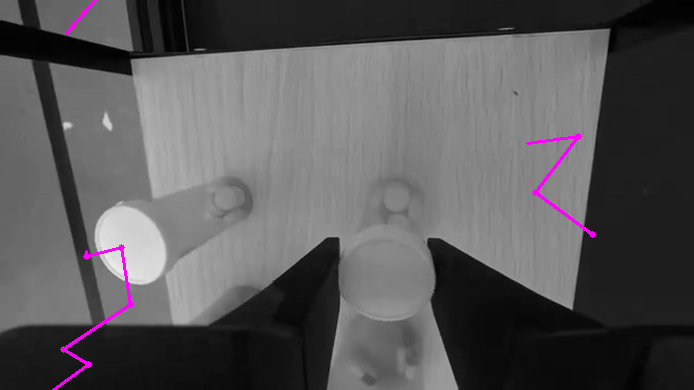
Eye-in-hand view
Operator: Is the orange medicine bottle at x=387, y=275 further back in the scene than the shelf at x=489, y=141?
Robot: No.
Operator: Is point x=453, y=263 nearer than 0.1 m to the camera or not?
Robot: Yes.
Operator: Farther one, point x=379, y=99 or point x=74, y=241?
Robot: Point x=74, y=241.
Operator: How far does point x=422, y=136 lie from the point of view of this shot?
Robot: About 0.139 m.
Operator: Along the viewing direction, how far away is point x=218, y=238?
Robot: About 0.167 m.
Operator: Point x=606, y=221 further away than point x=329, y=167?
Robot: Yes.
